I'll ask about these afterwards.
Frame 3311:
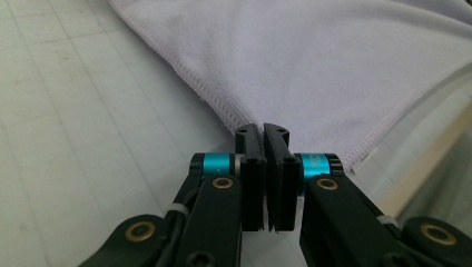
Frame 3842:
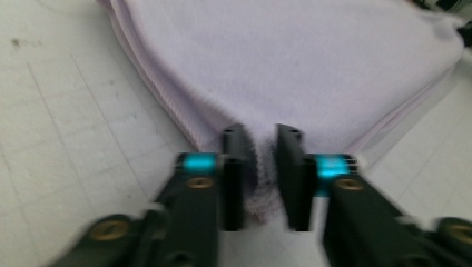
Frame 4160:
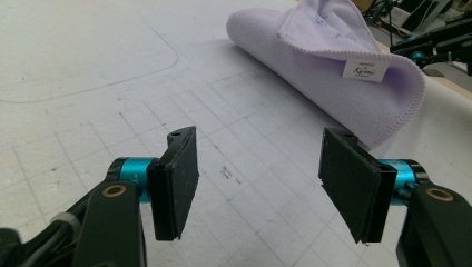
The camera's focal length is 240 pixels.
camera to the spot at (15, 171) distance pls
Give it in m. 0.124m
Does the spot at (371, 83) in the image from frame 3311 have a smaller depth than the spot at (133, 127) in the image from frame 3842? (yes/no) No
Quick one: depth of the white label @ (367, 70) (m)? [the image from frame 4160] 0.182m
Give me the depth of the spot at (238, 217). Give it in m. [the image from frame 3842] 0.078m
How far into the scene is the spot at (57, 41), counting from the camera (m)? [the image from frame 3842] 0.134m
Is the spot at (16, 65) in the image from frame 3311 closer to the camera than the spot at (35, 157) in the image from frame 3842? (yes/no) No
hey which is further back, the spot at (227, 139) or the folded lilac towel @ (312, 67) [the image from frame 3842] The folded lilac towel @ (312, 67)
